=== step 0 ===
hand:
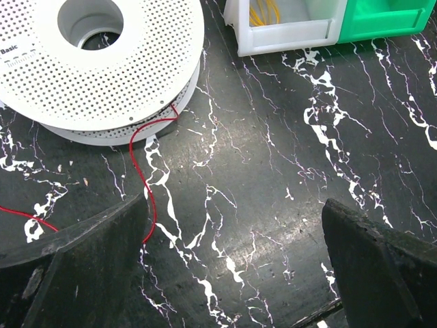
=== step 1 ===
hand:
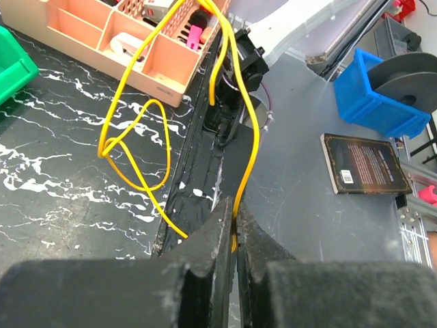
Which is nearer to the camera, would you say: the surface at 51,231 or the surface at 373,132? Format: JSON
{"answer": "surface at 51,231"}
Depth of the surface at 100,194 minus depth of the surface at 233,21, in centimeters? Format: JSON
{"answer_cm": -32.4}
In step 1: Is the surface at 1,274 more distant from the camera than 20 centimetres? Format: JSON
{"answer": true}
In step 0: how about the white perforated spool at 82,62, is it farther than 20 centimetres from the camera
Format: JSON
{"answer": true}
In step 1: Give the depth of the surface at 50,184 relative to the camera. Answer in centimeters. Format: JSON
{"answer_cm": 43.0}
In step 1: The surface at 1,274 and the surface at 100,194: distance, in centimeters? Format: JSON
{"answer_cm": 14.5}
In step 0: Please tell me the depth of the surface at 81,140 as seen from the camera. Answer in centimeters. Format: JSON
{"answer_cm": 31.3}
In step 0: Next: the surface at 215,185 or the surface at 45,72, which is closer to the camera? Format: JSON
{"answer": "surface at 45,72"}
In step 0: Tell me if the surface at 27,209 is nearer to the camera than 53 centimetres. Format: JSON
{"answer": true}
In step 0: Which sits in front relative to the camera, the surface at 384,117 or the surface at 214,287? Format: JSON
{"answer": "surface at 214,287"}
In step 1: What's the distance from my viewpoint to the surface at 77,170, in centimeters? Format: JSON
{"answer_cm": 45.3}
